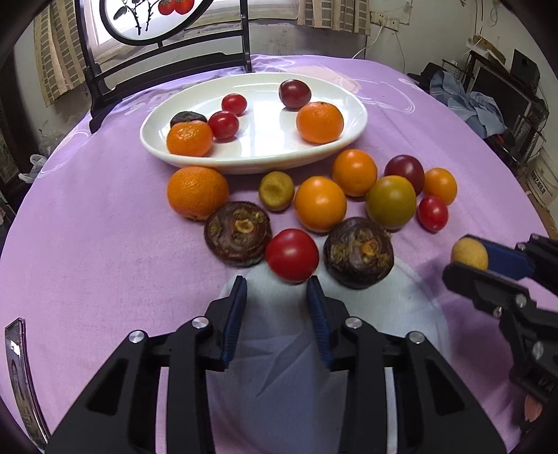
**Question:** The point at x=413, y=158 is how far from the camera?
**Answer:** That's 14.8 cm.

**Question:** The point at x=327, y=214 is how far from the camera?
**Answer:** That's 12.9 cm.

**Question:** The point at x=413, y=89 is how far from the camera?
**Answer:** That's 33.3 cm.

